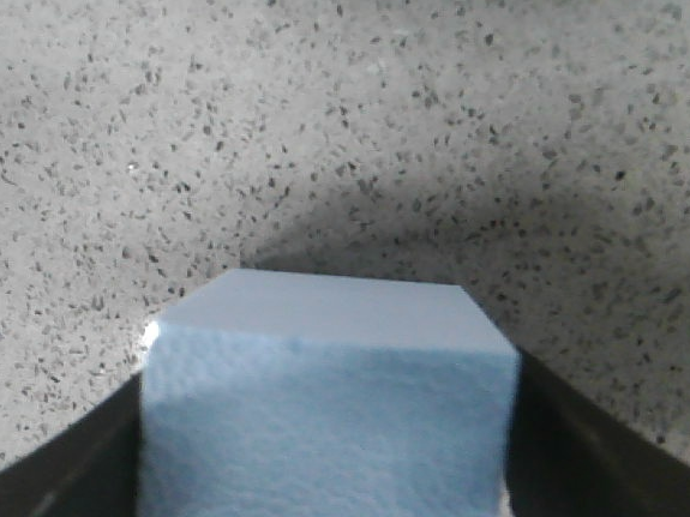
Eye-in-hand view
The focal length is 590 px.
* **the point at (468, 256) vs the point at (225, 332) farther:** point at (468, 256)
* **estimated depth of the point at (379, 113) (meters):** 0.149
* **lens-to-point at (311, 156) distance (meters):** 0.152
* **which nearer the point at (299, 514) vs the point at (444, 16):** point at (299, 514)
